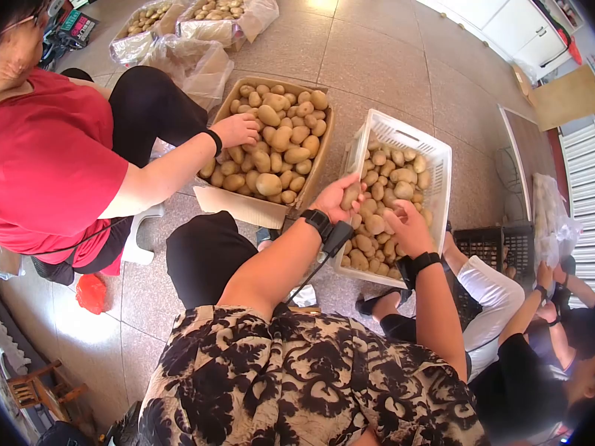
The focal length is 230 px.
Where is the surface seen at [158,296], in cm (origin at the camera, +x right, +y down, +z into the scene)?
(-54.3, 29.0, 74.4)

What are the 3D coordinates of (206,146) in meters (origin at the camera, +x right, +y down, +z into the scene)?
(-0.201, -0.169, 0.459)

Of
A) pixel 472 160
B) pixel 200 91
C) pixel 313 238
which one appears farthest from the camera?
pixel 472 160

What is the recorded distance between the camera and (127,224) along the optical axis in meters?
0.435

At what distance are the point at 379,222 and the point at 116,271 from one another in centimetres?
79.2

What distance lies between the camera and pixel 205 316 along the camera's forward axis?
9.71 inches

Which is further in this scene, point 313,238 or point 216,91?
point 216,91

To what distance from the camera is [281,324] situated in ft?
0.898

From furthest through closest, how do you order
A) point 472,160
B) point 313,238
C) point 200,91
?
point 472,160 → point 200,91 → point 313,238

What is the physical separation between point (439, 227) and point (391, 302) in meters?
0.306

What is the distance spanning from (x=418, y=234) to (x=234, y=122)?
0.494m

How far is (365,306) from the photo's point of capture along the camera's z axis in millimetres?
736

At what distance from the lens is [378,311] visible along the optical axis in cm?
69.1

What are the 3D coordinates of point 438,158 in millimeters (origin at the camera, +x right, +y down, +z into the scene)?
(494, -223, 666)

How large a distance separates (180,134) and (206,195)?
19.1 centimetres

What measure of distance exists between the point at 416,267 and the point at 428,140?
47.2 centimetres

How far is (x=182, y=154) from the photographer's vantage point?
402 mm

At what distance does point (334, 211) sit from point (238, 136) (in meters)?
0.305

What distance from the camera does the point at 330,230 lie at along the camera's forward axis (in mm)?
438

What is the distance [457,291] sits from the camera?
849mm

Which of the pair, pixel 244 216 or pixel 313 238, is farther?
pixel 244 216

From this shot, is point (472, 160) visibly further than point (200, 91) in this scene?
Yes

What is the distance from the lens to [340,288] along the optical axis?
813 millimetres
